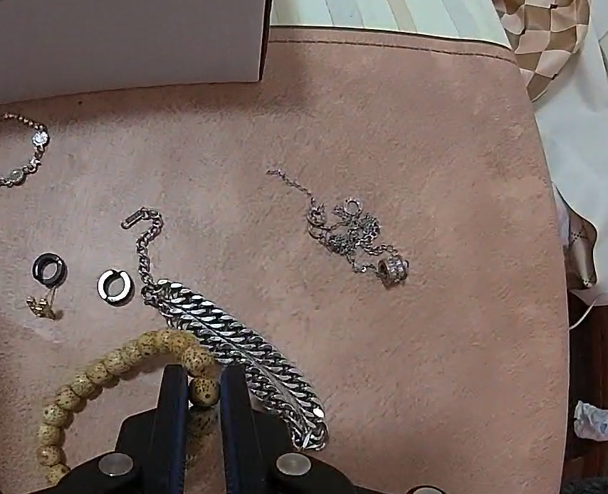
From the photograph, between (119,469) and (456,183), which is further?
(456,183)

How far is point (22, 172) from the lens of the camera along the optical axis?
0.534ft

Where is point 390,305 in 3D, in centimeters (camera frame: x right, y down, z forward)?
(3.5, 2.3, 17.4)

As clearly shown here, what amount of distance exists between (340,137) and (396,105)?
3.7cm

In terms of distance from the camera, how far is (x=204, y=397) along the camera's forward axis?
118mm

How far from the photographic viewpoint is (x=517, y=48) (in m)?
0.57

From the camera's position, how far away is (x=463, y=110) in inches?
8.26

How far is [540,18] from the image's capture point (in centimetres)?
56.1

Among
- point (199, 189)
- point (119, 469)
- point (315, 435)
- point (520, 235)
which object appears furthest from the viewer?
point (520, 235)

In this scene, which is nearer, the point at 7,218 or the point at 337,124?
the point at 7,218

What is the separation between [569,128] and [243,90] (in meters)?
0.60

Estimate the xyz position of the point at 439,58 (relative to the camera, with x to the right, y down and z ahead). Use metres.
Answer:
(0.079, -0.102, 0.218)

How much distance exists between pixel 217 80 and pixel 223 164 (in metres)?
0.04

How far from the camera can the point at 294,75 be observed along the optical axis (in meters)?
0.20

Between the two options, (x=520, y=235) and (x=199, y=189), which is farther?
(x=520, y=235)

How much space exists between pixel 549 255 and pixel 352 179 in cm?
10.9

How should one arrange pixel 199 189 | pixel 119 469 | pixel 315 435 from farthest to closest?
pixel 199 189 > pixel 315 435 > pixel 119 469

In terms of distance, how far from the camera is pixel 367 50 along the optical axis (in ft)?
0.69

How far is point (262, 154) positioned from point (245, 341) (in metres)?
0.08

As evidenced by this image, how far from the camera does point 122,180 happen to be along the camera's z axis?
0.557ft

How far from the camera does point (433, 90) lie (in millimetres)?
210

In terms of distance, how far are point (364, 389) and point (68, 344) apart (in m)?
0.12

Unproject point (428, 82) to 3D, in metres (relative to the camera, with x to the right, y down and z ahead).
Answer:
(0.068, -0.083, 0.211)
